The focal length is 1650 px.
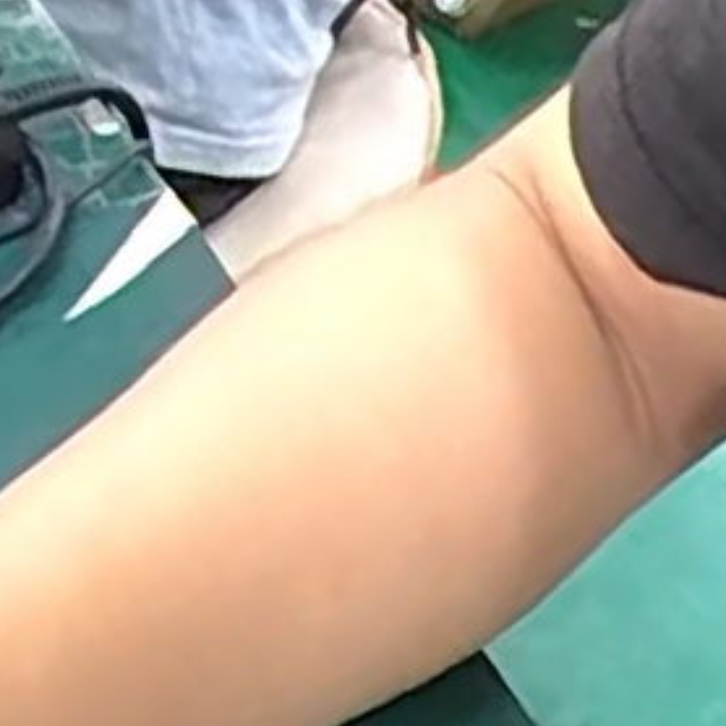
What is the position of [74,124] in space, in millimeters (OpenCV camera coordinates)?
(-88, -73, 508)

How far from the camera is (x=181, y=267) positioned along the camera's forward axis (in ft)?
1.526

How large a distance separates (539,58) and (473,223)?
6.023ft

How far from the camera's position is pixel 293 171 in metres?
0.937

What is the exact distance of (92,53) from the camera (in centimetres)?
83.7

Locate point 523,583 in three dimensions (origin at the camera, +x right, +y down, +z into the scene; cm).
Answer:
(3.3, 4.5, 33.6)

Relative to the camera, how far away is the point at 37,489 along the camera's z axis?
0.279m

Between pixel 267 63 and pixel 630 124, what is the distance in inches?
23.21

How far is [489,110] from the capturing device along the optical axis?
6.774 ft

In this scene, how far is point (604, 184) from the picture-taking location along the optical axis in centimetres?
33.6

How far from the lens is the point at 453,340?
1.068ft

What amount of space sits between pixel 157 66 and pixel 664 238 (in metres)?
0.559

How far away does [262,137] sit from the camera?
3.050 ft

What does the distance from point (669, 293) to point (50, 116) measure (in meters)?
0.233

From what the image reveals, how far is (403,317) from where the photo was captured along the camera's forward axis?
0.328 m

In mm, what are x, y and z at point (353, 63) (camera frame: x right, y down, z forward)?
(-7, -183, 1039)

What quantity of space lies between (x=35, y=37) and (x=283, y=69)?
37.6 centimetres

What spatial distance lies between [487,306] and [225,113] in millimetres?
584
